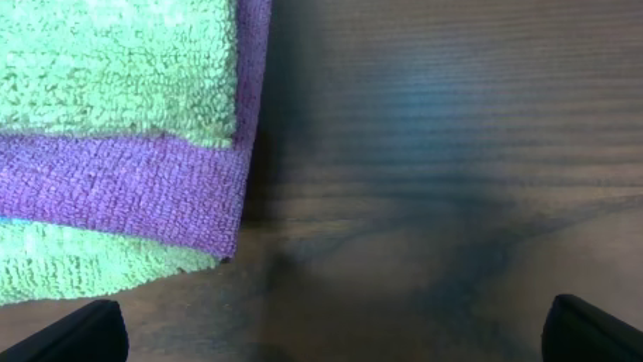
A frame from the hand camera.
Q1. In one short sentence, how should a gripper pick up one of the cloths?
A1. Pinch the fabric gently near an edge and lift it slowly.

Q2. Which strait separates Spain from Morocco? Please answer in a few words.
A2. The Strait of Gibraltar

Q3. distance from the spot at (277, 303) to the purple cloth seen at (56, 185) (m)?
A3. 0.089 m

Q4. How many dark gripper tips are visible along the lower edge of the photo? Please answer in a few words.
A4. Two gripper tips

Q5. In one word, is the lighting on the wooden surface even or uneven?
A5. Uneven

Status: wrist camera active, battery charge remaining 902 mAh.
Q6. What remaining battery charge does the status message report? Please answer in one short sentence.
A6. The remaining battery charge is 902 mAh.

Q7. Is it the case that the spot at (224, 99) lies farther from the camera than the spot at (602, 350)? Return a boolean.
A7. True

